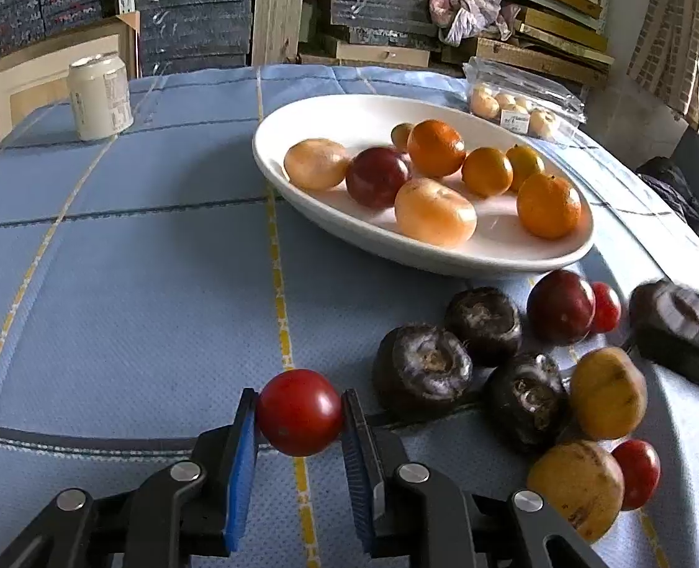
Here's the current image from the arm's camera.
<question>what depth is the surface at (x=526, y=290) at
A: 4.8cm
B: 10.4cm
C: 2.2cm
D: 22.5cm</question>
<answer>D</answer>
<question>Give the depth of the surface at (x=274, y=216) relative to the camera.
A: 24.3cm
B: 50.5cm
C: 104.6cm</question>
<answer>A</answer>
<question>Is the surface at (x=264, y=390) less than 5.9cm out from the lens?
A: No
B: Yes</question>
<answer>A</answer>
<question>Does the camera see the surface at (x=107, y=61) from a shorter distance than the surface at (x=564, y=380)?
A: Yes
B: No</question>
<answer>B</answer>
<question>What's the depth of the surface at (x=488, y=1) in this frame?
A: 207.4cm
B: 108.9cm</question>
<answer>B</answer>
